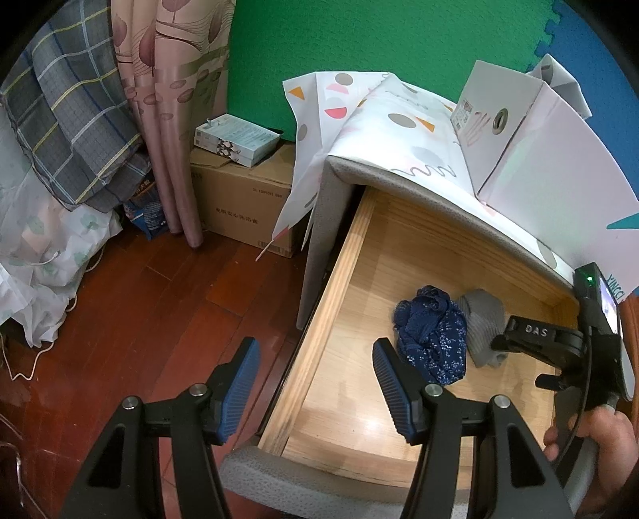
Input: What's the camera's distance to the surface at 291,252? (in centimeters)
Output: 63.1 centimetres.
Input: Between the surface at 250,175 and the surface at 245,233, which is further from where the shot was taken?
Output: The surface at 245,233.
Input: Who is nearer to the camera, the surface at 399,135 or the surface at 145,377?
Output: The surface at 399,135.
